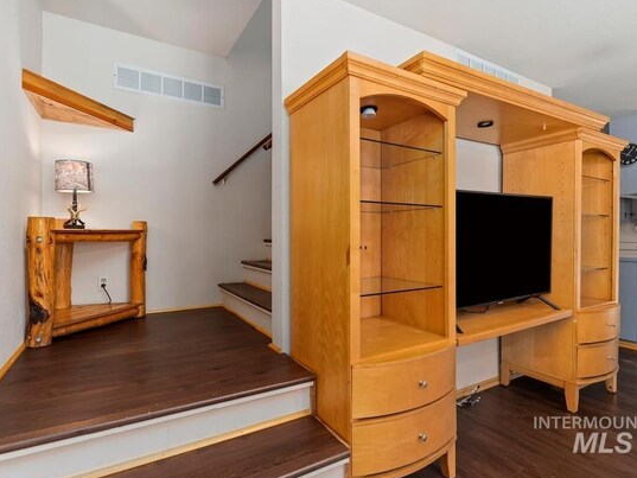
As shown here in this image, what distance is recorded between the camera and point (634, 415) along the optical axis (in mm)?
2545

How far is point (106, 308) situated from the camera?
8.59 ft

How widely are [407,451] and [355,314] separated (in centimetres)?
70

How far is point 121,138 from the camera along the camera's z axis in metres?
2.91

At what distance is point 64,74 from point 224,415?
301 cm

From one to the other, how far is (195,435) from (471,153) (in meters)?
2.78

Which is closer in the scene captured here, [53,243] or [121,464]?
[121,464]

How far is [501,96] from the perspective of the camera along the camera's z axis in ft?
6.77

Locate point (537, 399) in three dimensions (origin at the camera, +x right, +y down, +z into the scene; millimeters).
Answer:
(1724, 1265, 2772)

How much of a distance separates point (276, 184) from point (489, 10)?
186 cm

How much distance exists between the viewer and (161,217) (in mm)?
3101

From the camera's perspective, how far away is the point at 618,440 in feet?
7.39

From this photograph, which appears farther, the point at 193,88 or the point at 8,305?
the point at 193,88

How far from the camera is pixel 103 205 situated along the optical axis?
2838mm

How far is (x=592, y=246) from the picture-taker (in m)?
3.12

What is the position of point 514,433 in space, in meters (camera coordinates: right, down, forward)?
(1.27, 1.27, 2.28)

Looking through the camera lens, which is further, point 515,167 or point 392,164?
point 515,167

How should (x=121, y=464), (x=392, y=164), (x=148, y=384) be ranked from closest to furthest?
(x=121, y=464), (x=148, y=384), (x=392, y=164)

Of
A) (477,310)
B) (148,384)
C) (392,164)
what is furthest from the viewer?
(477,310)

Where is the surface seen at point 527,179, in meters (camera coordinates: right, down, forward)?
(1.74, -0.50, 2.92)

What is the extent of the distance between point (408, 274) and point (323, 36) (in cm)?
157

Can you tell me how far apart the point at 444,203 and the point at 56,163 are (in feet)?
9.01

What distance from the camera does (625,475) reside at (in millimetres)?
1929
